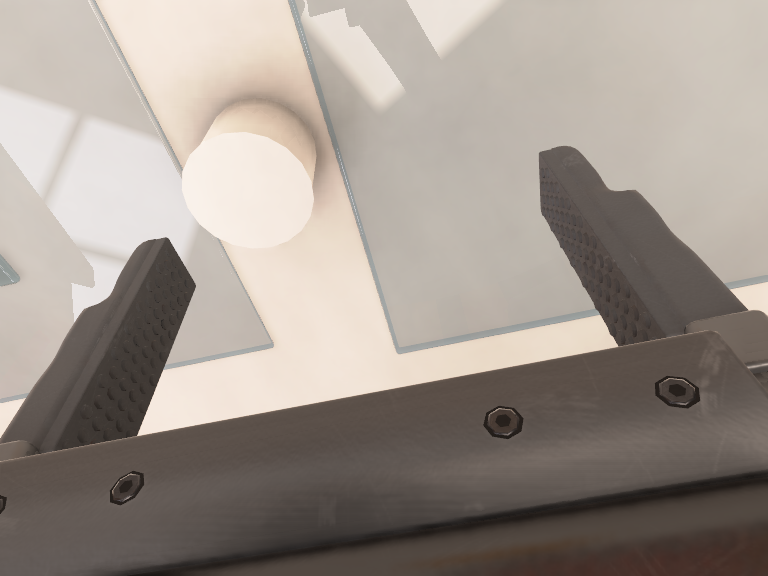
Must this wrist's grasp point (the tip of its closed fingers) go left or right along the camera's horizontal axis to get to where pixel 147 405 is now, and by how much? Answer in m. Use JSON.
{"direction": "left", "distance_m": 0.049}

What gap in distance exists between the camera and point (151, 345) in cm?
13.3

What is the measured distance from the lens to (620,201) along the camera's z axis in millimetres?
113

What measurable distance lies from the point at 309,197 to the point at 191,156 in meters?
0.072

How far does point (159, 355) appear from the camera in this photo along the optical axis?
135 millimetres

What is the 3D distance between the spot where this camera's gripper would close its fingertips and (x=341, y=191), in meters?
0.240

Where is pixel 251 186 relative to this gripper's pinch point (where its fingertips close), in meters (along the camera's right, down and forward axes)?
(-0.072, -0.043, 0.156)

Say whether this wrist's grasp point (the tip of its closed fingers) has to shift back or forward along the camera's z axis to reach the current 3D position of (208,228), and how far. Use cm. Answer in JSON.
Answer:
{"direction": "forward", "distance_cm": 17.3}

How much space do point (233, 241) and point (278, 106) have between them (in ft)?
0.312

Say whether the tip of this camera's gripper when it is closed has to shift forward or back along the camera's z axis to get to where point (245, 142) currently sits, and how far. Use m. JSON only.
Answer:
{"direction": "forward", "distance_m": 0.139}

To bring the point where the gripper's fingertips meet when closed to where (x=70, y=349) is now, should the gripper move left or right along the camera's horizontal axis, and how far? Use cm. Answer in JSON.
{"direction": "left", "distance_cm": 6.4}

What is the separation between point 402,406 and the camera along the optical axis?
0.222 feet

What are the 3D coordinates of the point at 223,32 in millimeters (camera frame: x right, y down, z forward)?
(-100, -159, 314)

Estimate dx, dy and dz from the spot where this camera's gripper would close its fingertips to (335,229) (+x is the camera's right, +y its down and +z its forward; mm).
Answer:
(-30, -28, 254)

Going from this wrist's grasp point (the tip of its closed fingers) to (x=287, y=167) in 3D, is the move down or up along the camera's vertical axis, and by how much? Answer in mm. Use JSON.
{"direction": "up", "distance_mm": 53}

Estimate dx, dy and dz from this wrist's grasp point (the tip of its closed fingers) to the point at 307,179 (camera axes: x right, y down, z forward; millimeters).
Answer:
(-38, -47, 155)

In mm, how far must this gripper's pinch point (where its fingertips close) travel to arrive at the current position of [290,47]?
221

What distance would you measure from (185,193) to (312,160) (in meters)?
0.084

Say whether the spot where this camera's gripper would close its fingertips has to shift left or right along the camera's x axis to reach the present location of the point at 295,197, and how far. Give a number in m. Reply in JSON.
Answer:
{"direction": "left", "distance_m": 0.046}

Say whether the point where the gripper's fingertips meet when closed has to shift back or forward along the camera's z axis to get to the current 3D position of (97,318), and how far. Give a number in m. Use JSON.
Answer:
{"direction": "back", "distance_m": 0.029}
